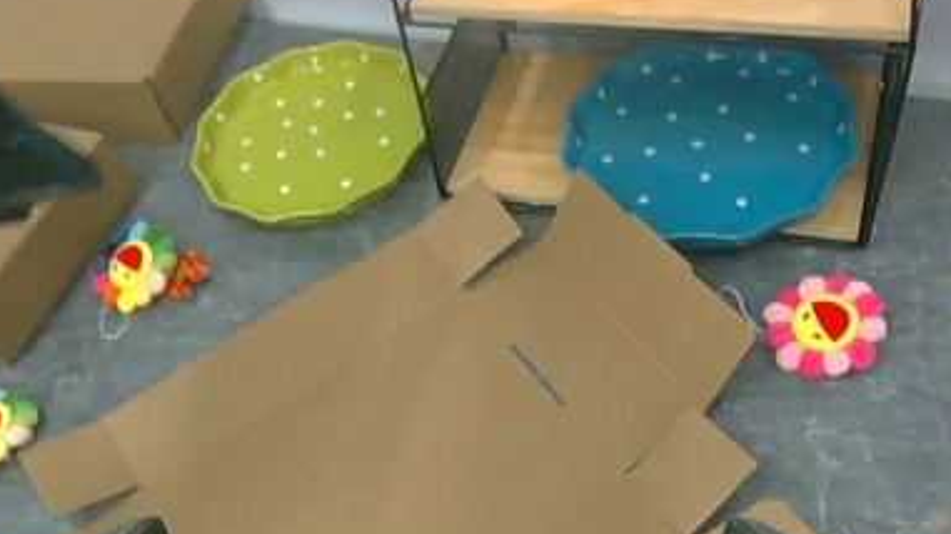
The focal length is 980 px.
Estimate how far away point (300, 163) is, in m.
0.76
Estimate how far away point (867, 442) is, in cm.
56.5
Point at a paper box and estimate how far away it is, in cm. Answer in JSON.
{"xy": [438, 487], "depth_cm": 60.1}
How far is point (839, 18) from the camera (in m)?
0.52
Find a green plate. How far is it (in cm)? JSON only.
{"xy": [310, 138], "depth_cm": 77.4}
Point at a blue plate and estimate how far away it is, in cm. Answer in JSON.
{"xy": [725, 145], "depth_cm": 67.1}
